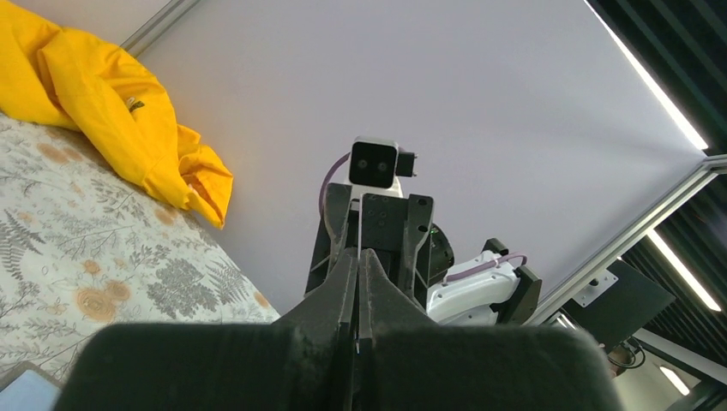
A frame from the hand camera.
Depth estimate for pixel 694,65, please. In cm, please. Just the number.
205

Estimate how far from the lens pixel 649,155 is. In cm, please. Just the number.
80

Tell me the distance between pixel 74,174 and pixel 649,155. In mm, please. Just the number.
1080

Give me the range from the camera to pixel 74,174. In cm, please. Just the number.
51

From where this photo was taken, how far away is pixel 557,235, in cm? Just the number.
83

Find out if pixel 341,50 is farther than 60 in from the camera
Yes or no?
No

